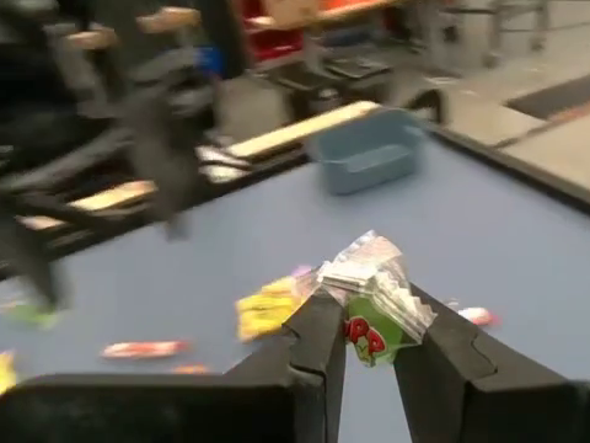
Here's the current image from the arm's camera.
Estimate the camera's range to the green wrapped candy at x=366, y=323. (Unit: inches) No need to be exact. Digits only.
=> 3
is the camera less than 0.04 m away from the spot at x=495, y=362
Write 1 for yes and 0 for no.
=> 0
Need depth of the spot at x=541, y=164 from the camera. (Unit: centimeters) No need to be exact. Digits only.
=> 196
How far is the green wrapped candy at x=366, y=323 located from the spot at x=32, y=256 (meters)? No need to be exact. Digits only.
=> 0.20
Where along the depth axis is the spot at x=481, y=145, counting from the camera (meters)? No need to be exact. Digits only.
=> 0.52
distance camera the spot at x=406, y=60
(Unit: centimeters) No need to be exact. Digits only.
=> 396
